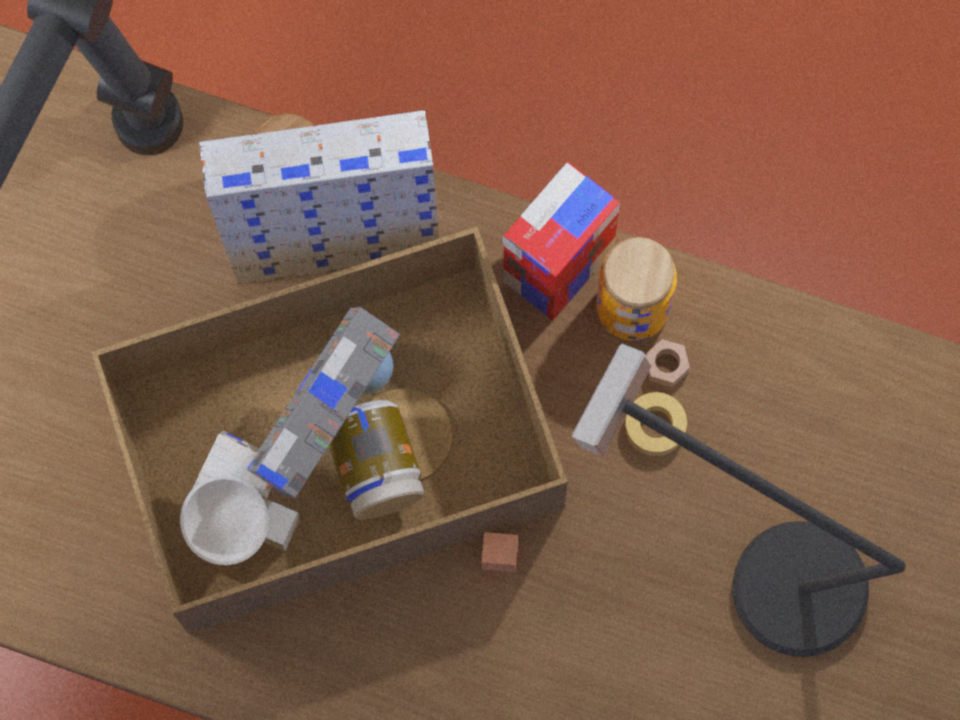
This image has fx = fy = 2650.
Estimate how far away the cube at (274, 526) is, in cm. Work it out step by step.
True span ~ 3.8 cm
Edges: (268, 543), (283, 507)
Apparent span = sqrt((283 - 268)**2 + (543 - 507)**2) = 39 px
Depth = focal length * true span / apparent span = 2650 * 3.8 / 39 = 258.2 cm
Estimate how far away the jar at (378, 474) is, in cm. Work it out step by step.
True span ~ 10.6 cm
Edges: (356, 406), (391, 512)
Apparent span = sqrt((391 - 356)**2 + (512 - 406)**2) = 112 px
Depth = focal length * true span / apparent span = 2650 * 10.6 / 112 = 250.8 cm
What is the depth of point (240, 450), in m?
2.479
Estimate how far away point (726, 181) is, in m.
3.379
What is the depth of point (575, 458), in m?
2.562
